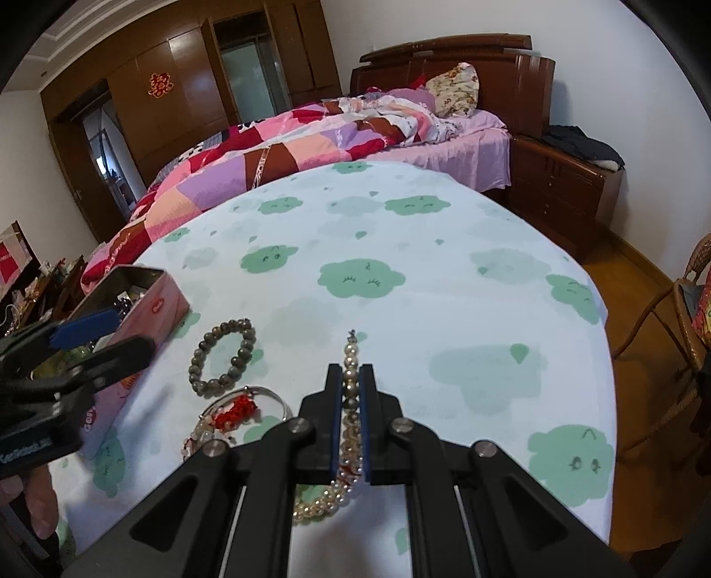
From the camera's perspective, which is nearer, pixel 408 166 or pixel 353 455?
pixel 353 455

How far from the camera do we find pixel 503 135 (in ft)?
3.138

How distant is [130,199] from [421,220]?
16.307 ft

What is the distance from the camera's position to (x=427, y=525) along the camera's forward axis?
0.041 metres

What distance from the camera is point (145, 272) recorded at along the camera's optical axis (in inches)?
9.51

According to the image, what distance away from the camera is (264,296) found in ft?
0.740

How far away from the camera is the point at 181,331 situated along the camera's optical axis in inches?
8.59

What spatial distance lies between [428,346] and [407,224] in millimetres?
138

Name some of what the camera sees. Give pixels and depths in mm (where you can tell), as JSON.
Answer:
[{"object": "pearl necklace", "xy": [351, 356]}, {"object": "patchwork quilt", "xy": [289, 147], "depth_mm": 842}, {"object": "grey bead bracelet", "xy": [222, 351]}, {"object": "wicker chair", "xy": [685, 320]}, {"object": "nightstand", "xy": [565, 178], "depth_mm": 790}]

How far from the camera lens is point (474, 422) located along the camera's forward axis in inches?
4.59

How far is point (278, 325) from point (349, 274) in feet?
0.227

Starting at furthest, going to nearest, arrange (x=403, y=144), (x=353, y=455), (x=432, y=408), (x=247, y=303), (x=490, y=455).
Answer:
1. (x=403, y=144)
2. (x=247, y=303)
3. (x=432, y=408)
4. (x=353, y=455)
5. (x=490, y=455)

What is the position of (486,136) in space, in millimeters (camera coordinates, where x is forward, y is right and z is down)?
(957, 642, -765)

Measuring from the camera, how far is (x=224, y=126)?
237.0cm

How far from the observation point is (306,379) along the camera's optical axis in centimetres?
16.2

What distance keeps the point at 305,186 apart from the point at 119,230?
12.776ft

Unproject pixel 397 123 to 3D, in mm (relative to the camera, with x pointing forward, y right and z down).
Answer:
(930, 208, -740)

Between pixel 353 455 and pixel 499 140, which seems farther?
pixel 499 140
